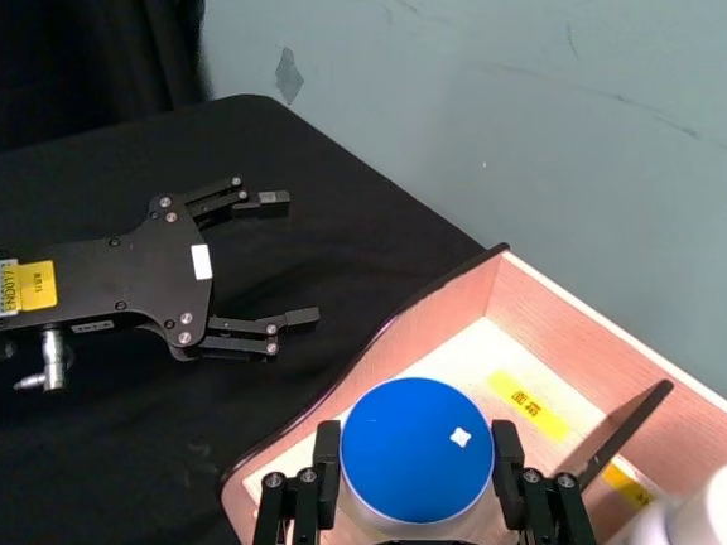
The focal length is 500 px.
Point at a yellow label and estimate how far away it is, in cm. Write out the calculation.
Location: (504, 384)
Edges: (492, 374), (565, 437)
Span in the image = sqrt((565 - 492)^2 + (437 - 374)^2) = 96 px
Actual span: about 5.0 cm
Distance = focal length * actual span / span in the image = 500 * 5.0 / 96 = 26.0 cm
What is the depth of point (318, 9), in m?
0.554
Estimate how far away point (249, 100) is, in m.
0.701
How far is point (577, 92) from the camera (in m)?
0.367
